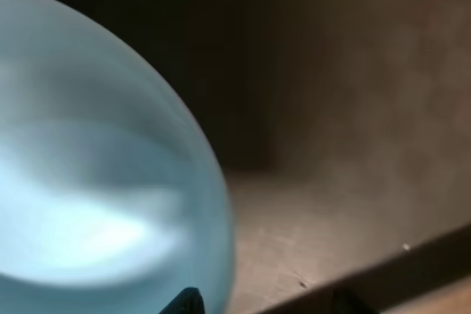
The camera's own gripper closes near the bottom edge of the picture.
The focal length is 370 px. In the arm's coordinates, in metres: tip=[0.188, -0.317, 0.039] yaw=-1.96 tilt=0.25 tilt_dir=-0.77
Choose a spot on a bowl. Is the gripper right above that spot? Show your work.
Bowl: at (33, 199)
Where the gripper would land: (248, 236)
Offset right in the picture ≈ -0.077 m
Offset up in the picture ≈ 0.016 m
Picture right, in the arm's axes = (cos(yaw), sin(yaw)) = (cos(-1.96), sin(-1.96)) = (-0.379, -0.925)
Picture up, in the arm's axes = (-sin(yaw), cos(yaw)) = (0.925, -0.379)
Move = offset right × picture right + offset up × picture up = -0.077 × (-0.379, -0.925) + 0.016 × (0.925, -0.379) = (0.044, 0.065) m
New position = tip + move = (0.188, -0.317) + (0.044, 0.065) = (0.232, -0.252) m
Length of the move = √(0.044² + 0.065²) = 0.078 m
Lined up (within 0.02 m)? 0.078 ≥ 0.02, so no
